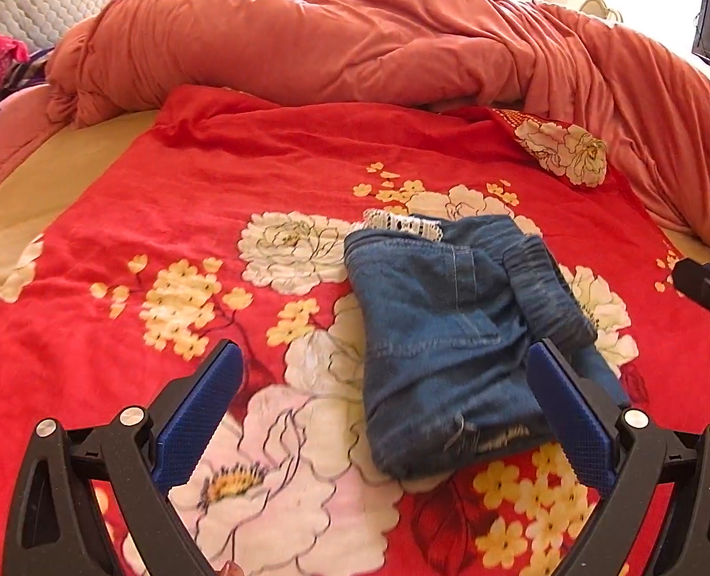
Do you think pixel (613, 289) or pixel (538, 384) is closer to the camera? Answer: Pixel (538, 384) is in front.
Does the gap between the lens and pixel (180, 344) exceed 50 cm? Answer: No.
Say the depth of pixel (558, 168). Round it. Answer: I'd say 44 cm.
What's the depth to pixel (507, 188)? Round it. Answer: Around 43 cm.
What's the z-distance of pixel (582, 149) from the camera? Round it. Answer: The camera is 41 cm from pixel (582, 149).
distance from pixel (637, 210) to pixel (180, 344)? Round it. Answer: Looks like 65 cm.
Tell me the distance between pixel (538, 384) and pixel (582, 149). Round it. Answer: Around 48 cm, point to point.
